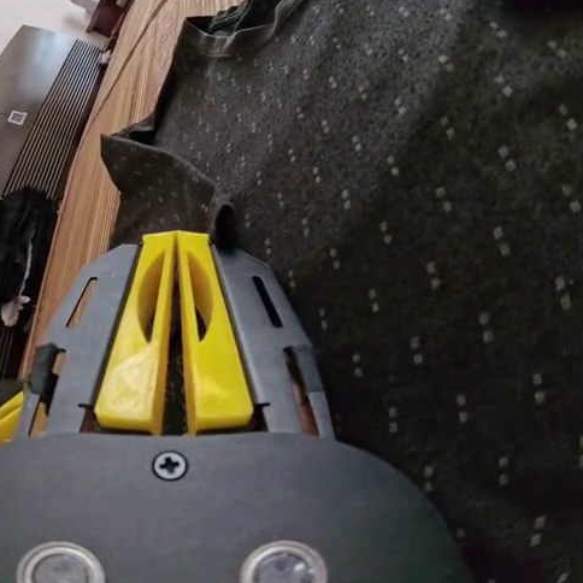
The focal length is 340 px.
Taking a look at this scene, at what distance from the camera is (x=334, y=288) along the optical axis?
0.136 meters

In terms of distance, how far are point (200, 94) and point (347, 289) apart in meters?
0.238

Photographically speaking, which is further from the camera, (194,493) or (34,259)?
(34,259)

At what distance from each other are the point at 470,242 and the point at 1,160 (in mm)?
1765

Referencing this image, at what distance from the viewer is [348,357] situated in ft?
0.418

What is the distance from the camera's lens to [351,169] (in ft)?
0.443

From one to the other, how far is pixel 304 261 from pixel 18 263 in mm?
957

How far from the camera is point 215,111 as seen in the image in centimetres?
23.1

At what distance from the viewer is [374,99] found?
5.02 inches

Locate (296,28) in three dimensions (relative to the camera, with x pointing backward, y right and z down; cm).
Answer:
(-17.0, 1.5, -15.8)

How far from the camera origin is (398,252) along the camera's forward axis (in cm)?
12.0

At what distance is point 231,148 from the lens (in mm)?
203

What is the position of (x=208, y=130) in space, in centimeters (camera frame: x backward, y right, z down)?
(-23.3, -5.9, -12.2)

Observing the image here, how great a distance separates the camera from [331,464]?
0.183ft

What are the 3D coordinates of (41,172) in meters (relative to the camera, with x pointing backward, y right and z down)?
(-1.206, -1.160, -0.515)

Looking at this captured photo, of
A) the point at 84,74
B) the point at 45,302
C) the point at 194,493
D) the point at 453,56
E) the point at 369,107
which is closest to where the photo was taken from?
the point at 194,493

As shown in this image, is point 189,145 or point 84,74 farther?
point 84,74

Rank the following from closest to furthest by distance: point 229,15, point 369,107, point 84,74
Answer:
point 369,107 < point 229,15 < point 84,74

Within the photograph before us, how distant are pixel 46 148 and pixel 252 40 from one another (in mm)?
1620

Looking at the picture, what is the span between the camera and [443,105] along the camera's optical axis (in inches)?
4.14

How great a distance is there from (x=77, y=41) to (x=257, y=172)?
2278 mm

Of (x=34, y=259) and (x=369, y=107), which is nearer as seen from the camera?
(x=369, y=107)

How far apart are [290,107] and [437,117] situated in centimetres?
9.1
